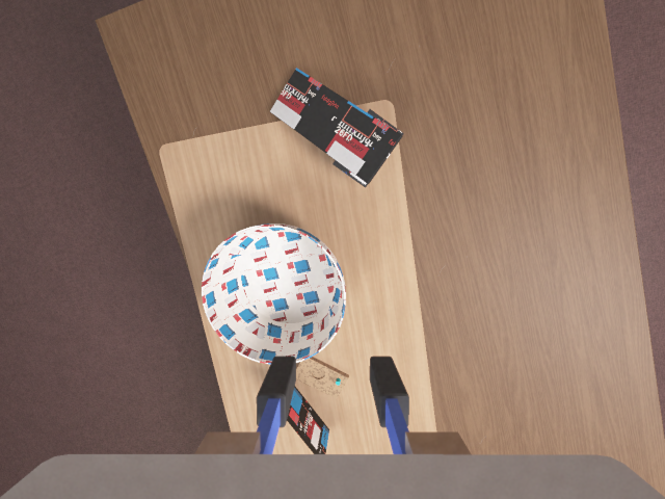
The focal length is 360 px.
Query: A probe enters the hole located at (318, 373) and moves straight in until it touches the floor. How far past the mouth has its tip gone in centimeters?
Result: 0.4 cm
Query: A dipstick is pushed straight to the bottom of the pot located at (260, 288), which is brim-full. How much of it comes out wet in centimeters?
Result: 8.8 cm
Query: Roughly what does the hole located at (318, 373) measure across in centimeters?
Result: 2.2 cm
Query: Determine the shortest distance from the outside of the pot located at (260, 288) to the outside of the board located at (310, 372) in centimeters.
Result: 4.7 cm
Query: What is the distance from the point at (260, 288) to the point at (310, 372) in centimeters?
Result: 16.1 cm
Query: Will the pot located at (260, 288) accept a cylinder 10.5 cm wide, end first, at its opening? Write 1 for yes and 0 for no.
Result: 1
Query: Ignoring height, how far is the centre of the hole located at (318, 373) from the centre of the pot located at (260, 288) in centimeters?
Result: 16.5 cm
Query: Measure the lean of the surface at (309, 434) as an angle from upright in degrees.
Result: 0°
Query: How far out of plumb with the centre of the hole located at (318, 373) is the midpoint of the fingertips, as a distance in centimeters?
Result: 24.3 cm
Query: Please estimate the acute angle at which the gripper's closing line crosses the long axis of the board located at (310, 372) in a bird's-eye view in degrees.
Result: 26°
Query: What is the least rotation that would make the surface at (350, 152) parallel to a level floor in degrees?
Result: 25°
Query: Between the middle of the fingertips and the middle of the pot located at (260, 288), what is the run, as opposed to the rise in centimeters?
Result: 13.6 cm
